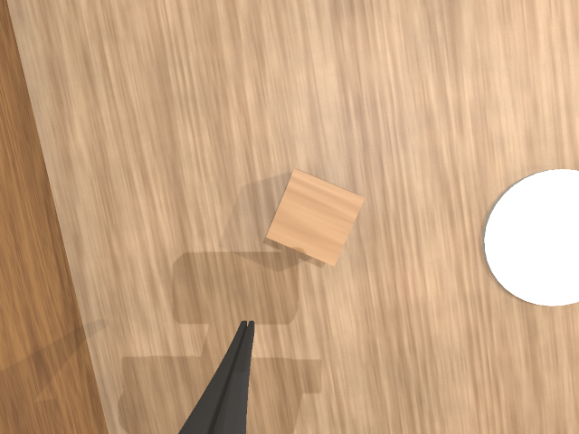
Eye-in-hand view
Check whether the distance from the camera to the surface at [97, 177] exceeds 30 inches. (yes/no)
no

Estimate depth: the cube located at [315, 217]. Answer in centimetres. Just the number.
23.9

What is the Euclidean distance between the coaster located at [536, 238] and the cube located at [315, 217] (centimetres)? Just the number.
17.3

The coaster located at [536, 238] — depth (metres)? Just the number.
0.274

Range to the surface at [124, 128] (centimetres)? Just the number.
29.2

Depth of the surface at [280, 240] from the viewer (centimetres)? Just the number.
24.3

